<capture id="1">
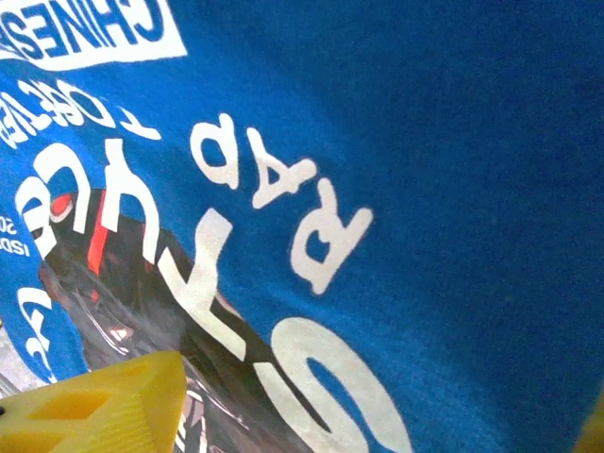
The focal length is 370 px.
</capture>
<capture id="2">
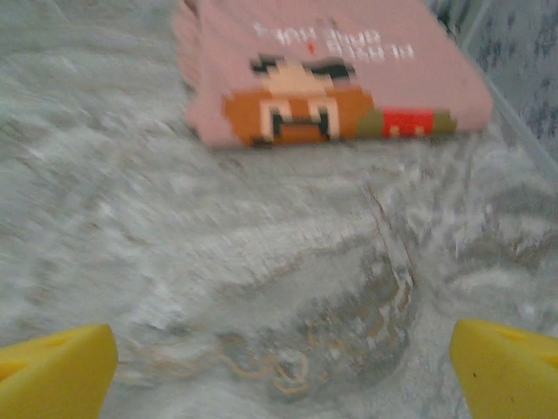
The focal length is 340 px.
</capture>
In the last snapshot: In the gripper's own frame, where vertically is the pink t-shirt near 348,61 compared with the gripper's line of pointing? up by 6.3 centimetres
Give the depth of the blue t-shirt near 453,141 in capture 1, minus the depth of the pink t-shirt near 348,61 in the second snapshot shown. -21.0 centimetres
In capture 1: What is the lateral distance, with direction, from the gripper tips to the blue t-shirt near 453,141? right by 2.5 centimetres
